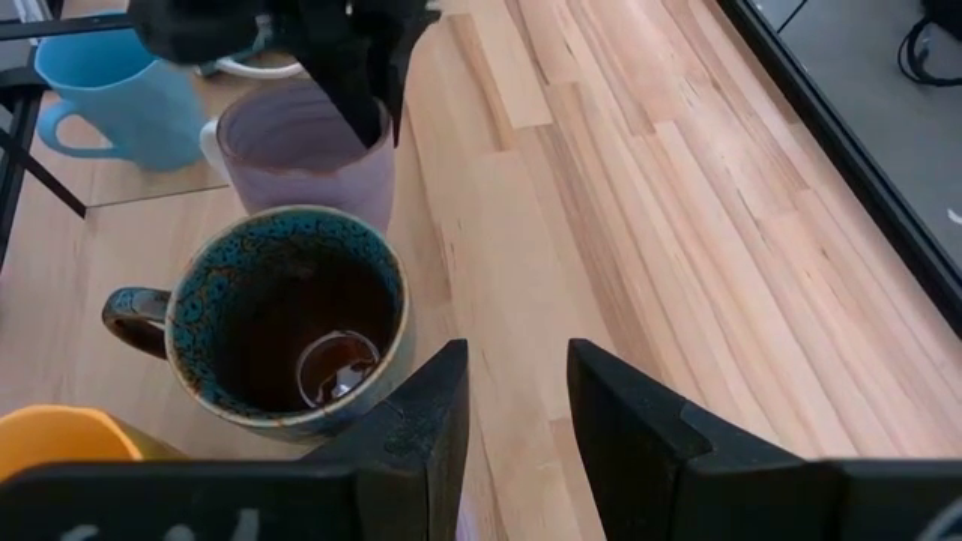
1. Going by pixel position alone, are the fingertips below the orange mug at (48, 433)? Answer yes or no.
No.
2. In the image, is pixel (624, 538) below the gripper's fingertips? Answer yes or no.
Yes.
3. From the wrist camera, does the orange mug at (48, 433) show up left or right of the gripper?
left
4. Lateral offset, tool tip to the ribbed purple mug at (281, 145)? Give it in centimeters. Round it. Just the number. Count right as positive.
-12
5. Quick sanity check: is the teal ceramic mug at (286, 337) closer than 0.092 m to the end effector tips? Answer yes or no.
No.
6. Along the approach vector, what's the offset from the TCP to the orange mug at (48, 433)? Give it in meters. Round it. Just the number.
0.06
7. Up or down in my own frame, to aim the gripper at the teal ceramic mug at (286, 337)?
down
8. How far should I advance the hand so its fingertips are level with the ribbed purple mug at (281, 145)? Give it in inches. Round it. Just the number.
7
